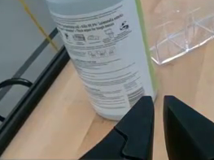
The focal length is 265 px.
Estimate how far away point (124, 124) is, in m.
0.078
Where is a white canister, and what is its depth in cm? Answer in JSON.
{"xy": [96, 32], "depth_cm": 28.0}
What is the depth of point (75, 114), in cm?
41.0
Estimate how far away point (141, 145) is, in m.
0.066
